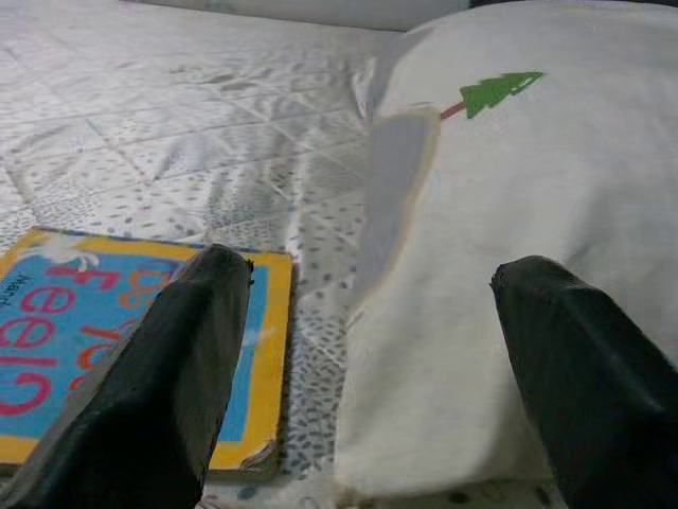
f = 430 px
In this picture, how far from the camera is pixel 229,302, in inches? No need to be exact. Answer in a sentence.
Relative to the camera, pixel 229,302 sits at a depth of 3 inches.
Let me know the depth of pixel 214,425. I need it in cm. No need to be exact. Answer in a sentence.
In this image, the depth of pixel 214,425 is roughly 8 centimeters.
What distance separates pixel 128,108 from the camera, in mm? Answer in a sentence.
Pixel 128,108 is at a depth of 575 millimeters.
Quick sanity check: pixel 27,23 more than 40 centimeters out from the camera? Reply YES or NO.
YES
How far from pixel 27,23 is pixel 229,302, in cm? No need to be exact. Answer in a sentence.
Measured in 3D, the distance from pixel 229,302 to pixel 27,23 is 119 centimeters.
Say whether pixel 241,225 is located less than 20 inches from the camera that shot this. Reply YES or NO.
YES
